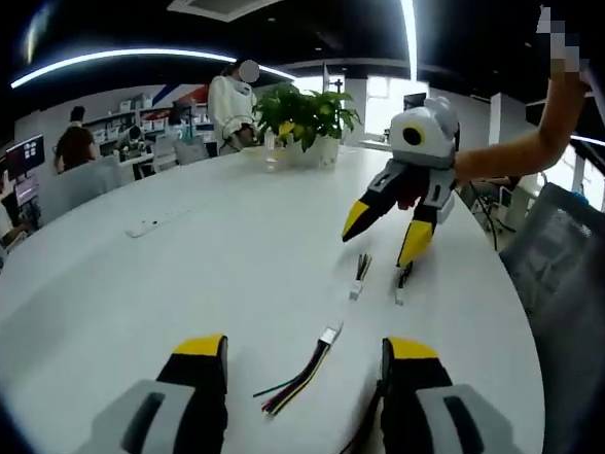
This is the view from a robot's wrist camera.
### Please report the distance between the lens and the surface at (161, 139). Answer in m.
2.134m

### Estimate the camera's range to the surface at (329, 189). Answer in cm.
52.1cm

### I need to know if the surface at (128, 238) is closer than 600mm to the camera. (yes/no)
Yes

